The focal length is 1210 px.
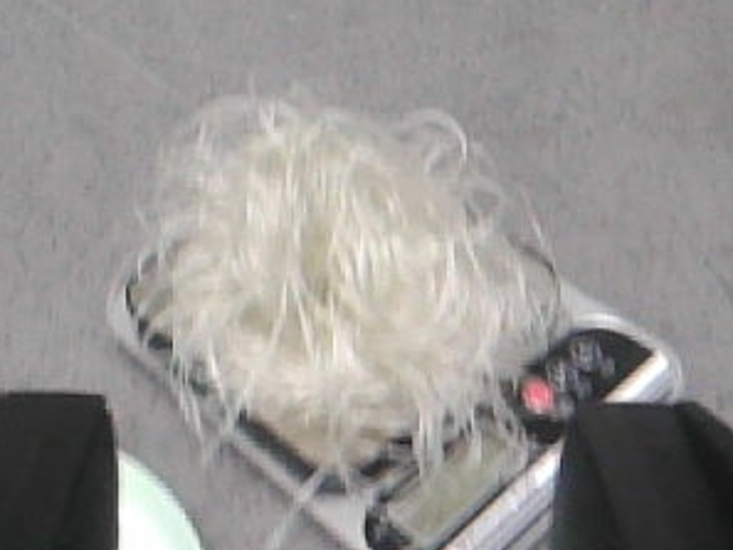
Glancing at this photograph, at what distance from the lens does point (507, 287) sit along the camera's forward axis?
46.6 centimetres

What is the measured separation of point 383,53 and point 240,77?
8.0 centimetres

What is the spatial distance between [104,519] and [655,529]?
48 mm

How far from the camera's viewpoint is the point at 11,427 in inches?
4.13

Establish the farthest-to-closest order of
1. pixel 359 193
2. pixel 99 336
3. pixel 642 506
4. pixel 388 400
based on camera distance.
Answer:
pixel 99 336 → pixel 388 400 → pixel 359 193 → pixel 642 506

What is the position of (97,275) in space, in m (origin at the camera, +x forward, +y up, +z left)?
(0.559, 0.000, 0.125)

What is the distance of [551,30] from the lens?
0.662m

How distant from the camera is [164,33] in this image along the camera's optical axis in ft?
2.251

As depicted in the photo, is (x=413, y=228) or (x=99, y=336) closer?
(x=413, y=228)

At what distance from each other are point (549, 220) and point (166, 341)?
0.190 metres

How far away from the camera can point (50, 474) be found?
99 millimetres

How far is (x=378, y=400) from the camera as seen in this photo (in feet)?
1.472

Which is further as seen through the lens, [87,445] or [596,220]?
[596,220]

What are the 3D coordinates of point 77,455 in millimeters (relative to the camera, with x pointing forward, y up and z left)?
(102, -15, 24)

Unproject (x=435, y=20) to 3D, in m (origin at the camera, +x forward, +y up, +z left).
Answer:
(0.675, 0.143, -0.039)

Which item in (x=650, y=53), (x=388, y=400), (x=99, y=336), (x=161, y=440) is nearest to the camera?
(x=388, y=400)

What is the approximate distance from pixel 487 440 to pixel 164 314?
138 mm

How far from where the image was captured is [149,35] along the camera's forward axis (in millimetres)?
686

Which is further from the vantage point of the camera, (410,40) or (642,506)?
(410,40)

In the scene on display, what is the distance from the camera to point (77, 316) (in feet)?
1.778

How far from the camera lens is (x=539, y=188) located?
0.577 metres

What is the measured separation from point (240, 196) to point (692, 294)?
8.38 inches

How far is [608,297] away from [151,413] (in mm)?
201
